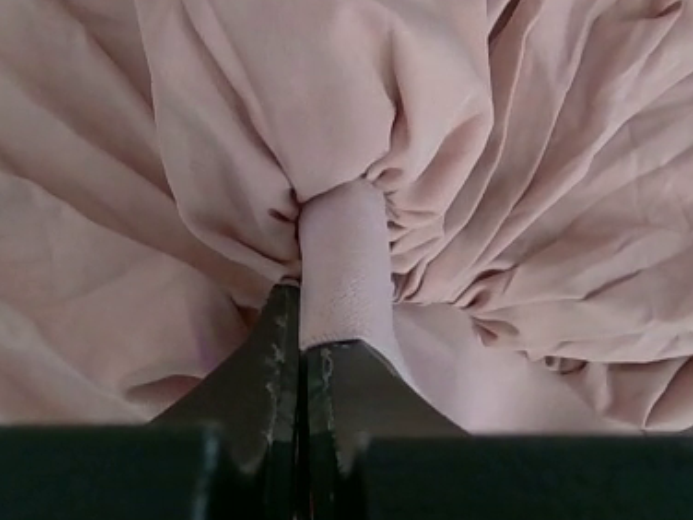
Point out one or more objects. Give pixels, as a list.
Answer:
- skirt (343, 249)

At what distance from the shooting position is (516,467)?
0.117ft

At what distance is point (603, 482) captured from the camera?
35 mm

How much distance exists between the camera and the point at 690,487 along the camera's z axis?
0.035 m

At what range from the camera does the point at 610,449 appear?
0.036 m

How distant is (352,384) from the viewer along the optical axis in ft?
0.311

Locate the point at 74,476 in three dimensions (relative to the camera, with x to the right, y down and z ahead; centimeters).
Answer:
(-1.3, 1.0, 3.5)

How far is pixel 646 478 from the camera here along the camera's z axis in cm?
3.6

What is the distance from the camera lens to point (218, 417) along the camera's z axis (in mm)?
84

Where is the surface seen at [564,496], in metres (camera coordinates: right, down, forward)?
(0.010, 0.011, 0.035)

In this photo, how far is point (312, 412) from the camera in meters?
0.087
